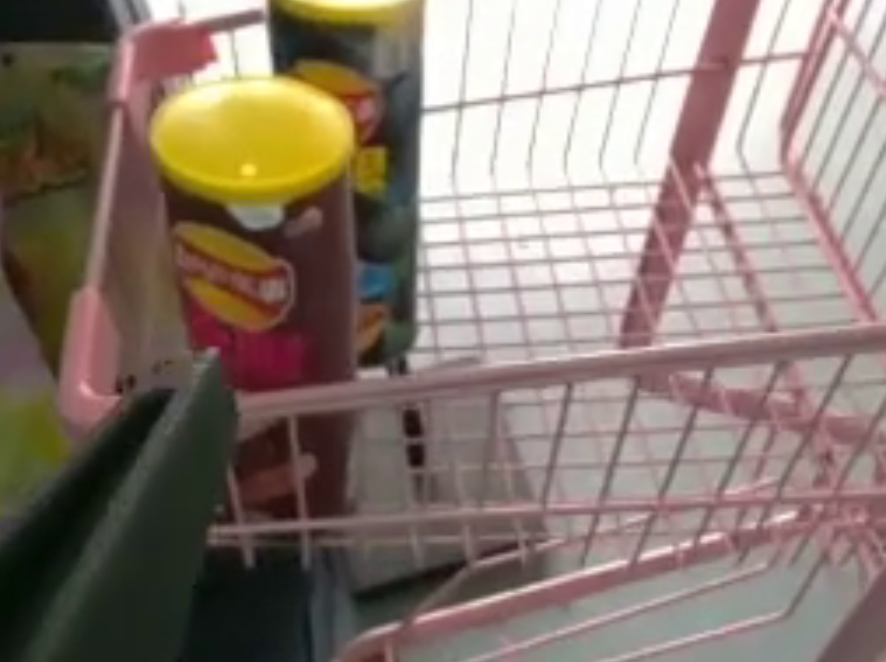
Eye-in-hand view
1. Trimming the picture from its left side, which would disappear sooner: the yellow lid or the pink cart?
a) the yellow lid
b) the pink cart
a
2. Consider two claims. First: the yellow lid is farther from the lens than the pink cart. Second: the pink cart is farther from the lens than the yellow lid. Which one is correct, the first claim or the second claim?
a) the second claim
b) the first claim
a
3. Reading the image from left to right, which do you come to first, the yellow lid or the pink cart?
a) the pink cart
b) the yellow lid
b
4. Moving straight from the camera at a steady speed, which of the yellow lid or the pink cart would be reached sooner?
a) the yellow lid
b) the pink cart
a
